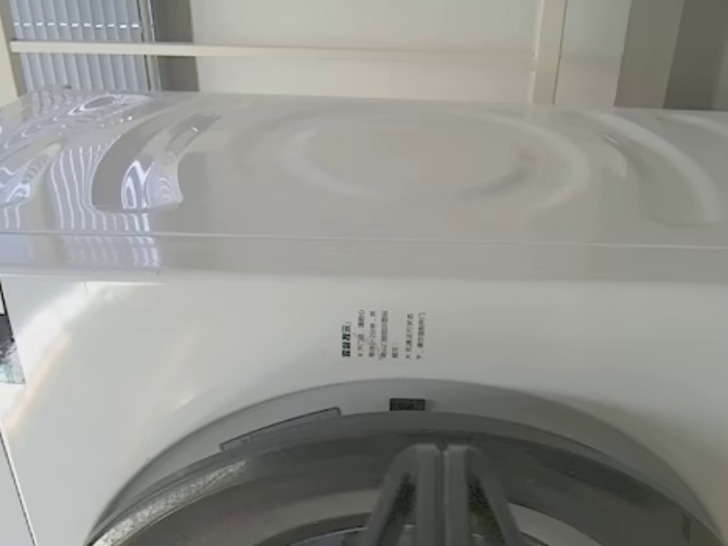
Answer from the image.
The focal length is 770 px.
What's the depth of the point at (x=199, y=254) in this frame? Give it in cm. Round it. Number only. 43
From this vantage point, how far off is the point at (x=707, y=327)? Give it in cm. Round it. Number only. 40
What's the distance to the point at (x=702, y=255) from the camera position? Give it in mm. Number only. 424
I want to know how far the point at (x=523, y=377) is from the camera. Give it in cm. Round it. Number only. 42
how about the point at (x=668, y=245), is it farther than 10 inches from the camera Yes.
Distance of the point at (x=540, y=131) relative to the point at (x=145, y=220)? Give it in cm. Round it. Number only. 35
